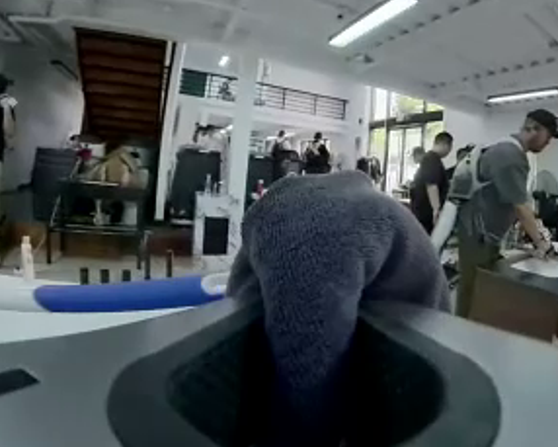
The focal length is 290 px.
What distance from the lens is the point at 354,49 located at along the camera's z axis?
3.390 meters

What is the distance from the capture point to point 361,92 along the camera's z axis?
5.094 metres

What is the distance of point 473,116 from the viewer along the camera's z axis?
423.9cm

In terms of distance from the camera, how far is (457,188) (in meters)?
1.602

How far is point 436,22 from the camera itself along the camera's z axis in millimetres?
2256

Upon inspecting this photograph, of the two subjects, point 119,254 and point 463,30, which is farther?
point 119,254

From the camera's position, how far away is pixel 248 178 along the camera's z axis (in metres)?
3.890

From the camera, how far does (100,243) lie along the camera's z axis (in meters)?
3.353

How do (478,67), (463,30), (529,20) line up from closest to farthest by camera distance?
(529,20), (463,30), (478,67)

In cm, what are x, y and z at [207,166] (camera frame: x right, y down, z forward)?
(-90.5, -68.7, 365.8)

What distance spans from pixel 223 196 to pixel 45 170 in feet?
6.694

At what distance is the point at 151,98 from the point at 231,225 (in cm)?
223.7

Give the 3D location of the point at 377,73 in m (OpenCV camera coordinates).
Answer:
(1.469, -2.206, 3.846)

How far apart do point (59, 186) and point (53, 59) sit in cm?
215.3

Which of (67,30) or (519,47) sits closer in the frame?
(519,47)

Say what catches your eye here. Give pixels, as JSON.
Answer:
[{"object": "blue grip", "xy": [125, 295]}]

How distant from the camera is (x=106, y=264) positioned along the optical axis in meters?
3.125

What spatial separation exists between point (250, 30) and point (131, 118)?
2187 mm
